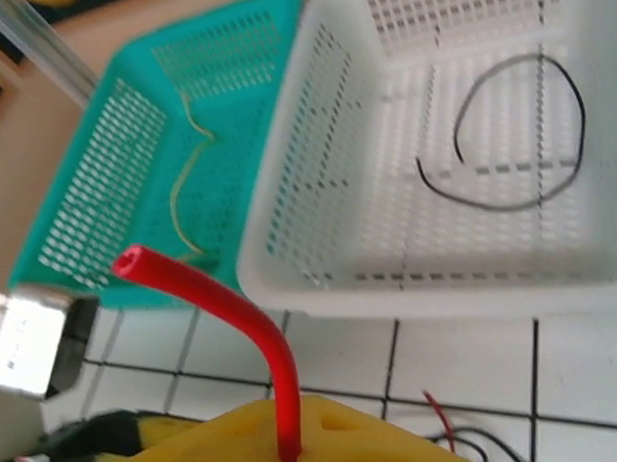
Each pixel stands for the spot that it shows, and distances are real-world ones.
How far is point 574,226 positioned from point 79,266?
45.9 cm

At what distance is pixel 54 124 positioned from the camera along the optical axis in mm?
822

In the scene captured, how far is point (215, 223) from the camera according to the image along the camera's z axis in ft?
1.89

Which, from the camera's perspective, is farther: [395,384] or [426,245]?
[426,245]

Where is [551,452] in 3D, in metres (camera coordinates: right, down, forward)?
(0.150, 0.137, 0.351)

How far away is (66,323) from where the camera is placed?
0.21 metres

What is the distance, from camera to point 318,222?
467 millimetres

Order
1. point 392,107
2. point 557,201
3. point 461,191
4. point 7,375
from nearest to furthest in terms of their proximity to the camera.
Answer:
point 7,375 < point 557,201 < point 461,191 < point 392,107

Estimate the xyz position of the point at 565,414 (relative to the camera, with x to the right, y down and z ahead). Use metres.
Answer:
(0.162, 0.116, 0.358)

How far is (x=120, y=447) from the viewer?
0.805ft

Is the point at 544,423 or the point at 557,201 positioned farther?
the point at 557,201

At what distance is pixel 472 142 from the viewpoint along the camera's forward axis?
49.1 cm

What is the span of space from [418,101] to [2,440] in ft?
1.48

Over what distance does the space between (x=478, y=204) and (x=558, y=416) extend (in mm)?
169

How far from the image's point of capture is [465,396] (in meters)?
0.39

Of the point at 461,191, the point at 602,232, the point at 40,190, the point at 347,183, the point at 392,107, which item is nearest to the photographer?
the point at 602,232

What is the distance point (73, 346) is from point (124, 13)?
0.63 metres

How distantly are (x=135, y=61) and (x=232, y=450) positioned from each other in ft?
2.17

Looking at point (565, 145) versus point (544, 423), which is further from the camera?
point (565, 145)

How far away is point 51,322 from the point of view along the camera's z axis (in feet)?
0.69

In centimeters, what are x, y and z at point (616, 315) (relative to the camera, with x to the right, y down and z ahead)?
(20.2, 5.5, 37.5)

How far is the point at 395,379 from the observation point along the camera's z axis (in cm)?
41.6

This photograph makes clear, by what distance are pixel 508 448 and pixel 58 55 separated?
2.573 feet
